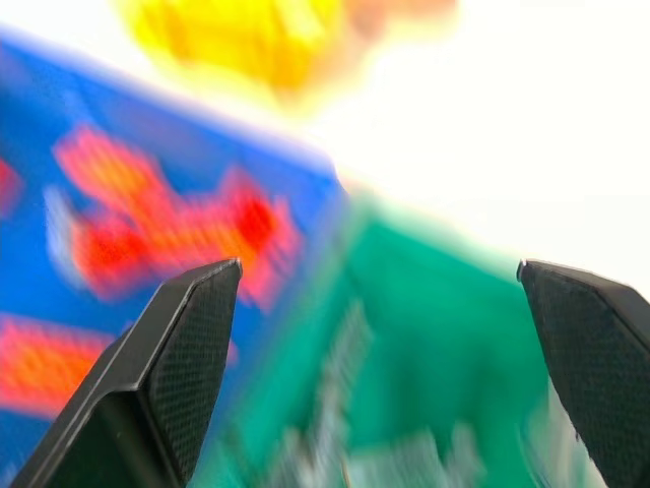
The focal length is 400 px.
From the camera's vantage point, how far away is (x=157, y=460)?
6.2 centimetres

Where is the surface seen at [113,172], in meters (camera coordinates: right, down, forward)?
(-0.123, -0.042, 0.238)

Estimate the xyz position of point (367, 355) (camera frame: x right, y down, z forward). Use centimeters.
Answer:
(2.3, 5.7, 20.5)

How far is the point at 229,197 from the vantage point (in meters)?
0.22

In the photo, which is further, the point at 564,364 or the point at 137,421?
the point at 564,364

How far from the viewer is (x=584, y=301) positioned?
7.6cm

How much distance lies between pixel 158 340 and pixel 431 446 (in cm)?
16.8

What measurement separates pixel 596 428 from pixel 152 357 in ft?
0.26

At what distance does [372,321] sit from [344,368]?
2.7cm

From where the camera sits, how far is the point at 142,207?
0.751 ft

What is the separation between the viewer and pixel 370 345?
0.21 m

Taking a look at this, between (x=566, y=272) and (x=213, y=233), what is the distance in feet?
0.57

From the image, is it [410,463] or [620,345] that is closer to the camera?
[620,345]

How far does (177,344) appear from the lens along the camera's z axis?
6.5cm

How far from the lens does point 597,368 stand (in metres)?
0.07

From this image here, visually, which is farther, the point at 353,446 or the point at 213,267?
the point at 353,446

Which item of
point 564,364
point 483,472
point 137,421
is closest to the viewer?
point 137,421

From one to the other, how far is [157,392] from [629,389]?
74mm

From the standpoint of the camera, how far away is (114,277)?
0.21 m

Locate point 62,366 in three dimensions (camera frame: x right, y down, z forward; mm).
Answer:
(-123, 58, 189)

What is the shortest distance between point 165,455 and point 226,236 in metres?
0.16

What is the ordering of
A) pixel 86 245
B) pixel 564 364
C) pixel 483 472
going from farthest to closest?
pixel 86 245, pixel 483 472, pixel 564 364

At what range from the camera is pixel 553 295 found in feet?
0.29
